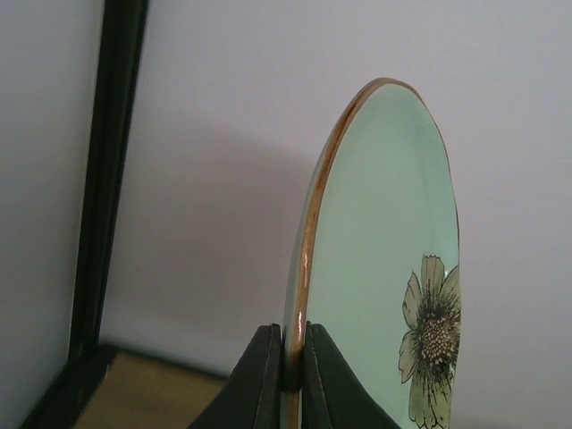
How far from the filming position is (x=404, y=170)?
0.533 ft

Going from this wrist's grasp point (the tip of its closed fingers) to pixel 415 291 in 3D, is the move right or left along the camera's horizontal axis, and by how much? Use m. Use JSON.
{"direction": "right", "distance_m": 0.065}

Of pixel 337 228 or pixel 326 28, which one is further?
pixel 326 28

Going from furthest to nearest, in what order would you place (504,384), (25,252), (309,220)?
(504,384), (25,252), (309,220)

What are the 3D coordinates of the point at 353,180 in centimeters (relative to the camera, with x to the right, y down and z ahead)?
(2.5, -1.4, 13.8)

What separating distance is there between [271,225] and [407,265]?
274mm

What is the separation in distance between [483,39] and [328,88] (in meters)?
0.162

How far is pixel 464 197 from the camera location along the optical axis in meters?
0.410

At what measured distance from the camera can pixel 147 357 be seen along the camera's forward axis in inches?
20.57

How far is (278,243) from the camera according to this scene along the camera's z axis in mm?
448

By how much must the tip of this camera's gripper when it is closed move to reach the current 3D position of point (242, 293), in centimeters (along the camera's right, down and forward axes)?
(-6.6, 7.1, 39.1)

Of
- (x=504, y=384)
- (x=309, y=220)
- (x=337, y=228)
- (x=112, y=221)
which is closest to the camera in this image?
(x=309, y=220)

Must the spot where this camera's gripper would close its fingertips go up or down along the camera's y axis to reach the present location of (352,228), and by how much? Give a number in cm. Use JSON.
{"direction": "up", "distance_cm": 3.0}

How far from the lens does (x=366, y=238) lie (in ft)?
0.486

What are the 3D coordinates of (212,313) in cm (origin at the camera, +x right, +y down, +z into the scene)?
(-11.2, 13.8, 50.4)

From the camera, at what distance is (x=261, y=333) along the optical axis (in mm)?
85

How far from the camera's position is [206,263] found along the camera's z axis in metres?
0.467

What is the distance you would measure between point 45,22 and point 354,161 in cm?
27.4

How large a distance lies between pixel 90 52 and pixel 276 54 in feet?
0.590

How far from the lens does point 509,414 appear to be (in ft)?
1.868

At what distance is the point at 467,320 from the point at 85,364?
1.796ft

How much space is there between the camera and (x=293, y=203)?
42.4 cm

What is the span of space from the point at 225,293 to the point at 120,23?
0.339 metres

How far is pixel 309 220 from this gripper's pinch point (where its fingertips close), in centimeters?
3.4

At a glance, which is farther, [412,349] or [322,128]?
[322,128]

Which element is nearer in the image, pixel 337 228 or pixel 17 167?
pixel 337 228

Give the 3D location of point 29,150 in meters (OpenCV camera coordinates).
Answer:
(-0.217, -0.056, 0.288)
